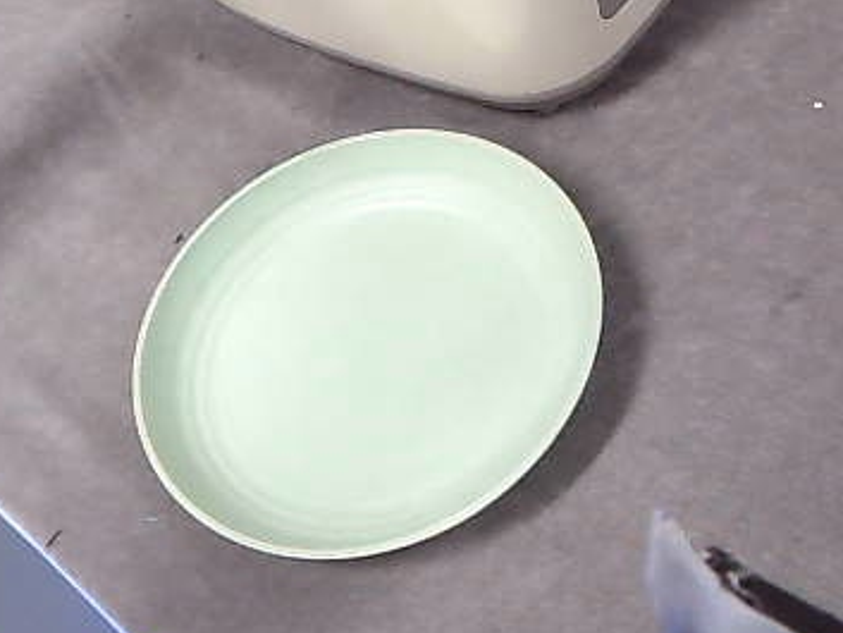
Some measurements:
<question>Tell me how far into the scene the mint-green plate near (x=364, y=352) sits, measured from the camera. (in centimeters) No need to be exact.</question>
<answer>45cm</answer>
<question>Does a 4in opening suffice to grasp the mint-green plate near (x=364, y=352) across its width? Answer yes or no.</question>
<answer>No</answer>
